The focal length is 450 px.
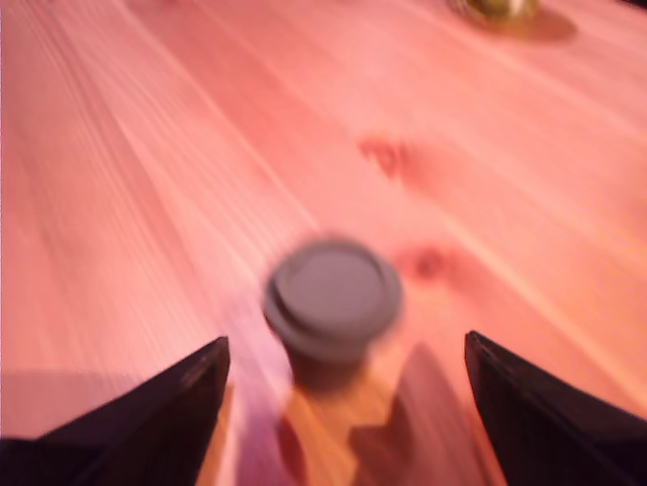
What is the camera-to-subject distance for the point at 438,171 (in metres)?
0.215

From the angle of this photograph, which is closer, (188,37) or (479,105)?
(479,105)

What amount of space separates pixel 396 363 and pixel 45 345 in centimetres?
11.1

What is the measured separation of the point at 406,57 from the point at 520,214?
0.151m

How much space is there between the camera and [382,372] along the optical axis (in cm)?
14.3

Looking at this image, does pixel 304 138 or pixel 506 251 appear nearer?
pixel 506 251

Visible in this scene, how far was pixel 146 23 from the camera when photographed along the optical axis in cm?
31.6

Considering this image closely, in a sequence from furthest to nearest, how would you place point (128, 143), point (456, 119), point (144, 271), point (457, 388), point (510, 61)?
point (510, 61)
point (456, 119)
point (128, 143)
point (144, 271)
point (457, 388)

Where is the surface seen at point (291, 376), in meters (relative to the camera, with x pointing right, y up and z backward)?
(-0.011, -0.040, -0.141)

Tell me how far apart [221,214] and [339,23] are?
8.26 inches

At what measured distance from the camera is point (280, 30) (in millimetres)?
318

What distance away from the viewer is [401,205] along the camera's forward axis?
19.8 centimetres

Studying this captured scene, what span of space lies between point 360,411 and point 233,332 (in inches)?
1.90

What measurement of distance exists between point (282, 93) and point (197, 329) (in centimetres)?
15.8

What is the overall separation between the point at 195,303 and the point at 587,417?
120 millimetres

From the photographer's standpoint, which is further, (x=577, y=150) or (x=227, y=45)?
(x=227, y=45)

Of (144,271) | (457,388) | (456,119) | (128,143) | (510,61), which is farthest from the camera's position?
(510,61)

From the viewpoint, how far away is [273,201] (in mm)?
196

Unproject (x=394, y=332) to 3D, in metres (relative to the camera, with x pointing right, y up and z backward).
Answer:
(0.023, -0.029, -0.154)

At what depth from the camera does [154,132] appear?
22.7 centimetres

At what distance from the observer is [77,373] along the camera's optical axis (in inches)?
5.46

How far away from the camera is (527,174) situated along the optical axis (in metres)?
0.216

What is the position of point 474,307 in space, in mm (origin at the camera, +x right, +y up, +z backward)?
(52, -21, -162)
